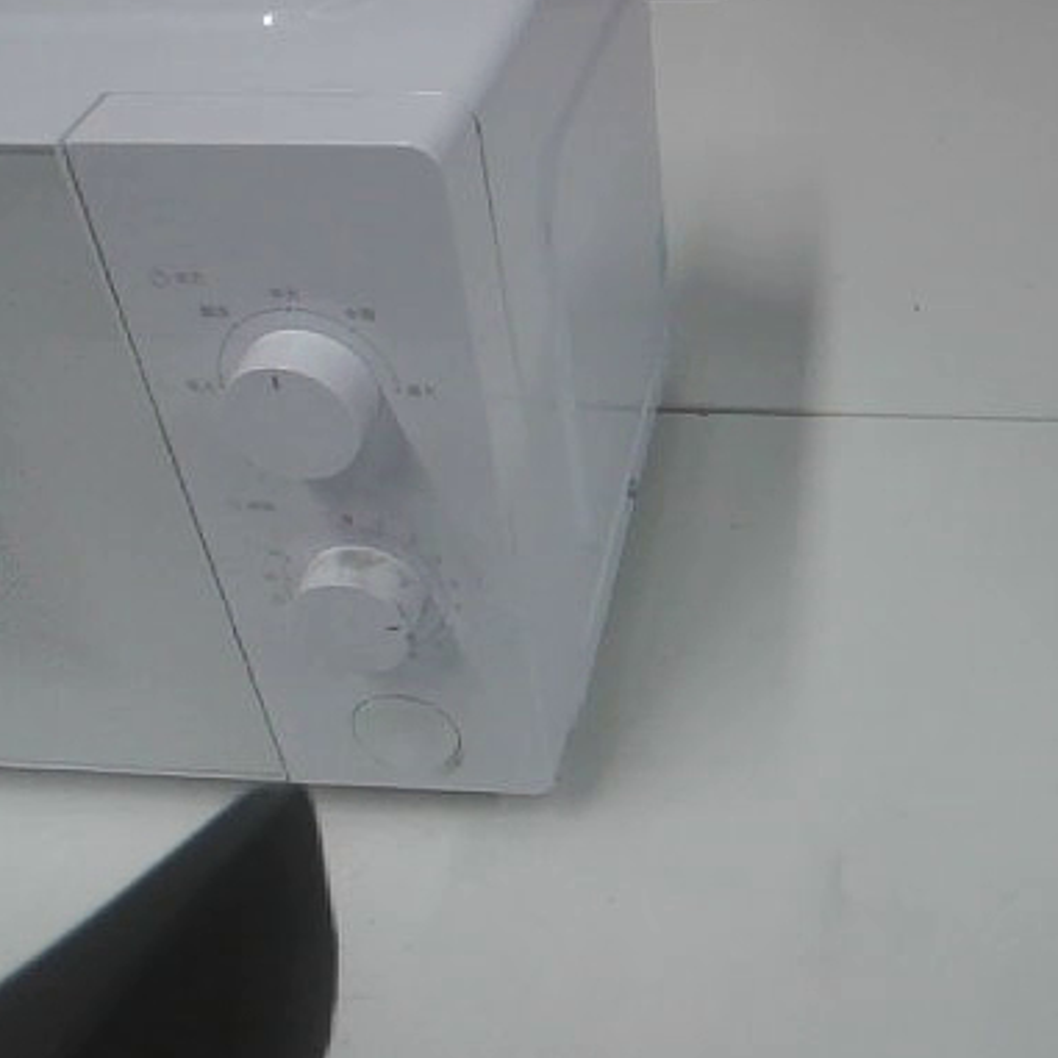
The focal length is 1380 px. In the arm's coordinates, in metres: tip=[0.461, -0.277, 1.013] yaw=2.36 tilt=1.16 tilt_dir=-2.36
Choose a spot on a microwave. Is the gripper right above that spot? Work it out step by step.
Microwave: at (242, 234)
Where the gripper would land: below the image
Gap right in the image ≈ -0.090 m
Gap up in the image ≈ 0.179 m
Image right, in the arm's axes = (cos(yaw), sin(yaw)) = (cos(2.36), sin(2.36)) = (-0.710, 0.704)
Image up, in the arm's axes = (-sin(yaw), cos(yaw)) = (-0.704, -0.710)
Move = gap right × image right + gap up × image up = -0.090 × (-0.710, 0.704) + 0.179 × (-0.704, -0.710) = (-0.062, -0.190) m
Target = tip + move = (0.461, -0.277) + (-0.062, -0.190) = (0.399, -0.467) m
Length of the move = √((-0.062)² + (-0.190)²) = 0.200 m
Lined up (within 0.02 m)? 0.200 ≥ 0.02, so no
